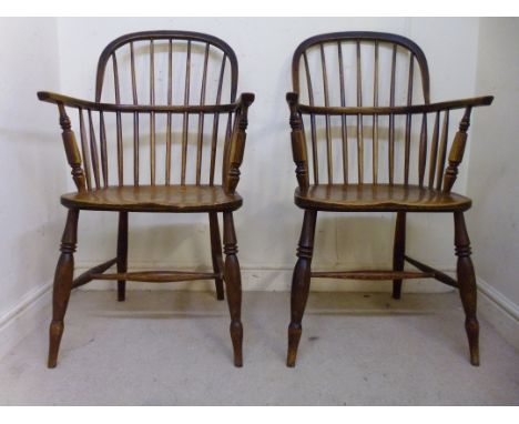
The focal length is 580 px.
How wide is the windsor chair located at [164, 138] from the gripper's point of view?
0.6 metres
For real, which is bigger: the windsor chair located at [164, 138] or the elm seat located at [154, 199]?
The windsor chair
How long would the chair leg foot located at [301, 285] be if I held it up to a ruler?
0.4 metres
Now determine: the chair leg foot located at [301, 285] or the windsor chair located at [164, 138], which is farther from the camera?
The windsor chair
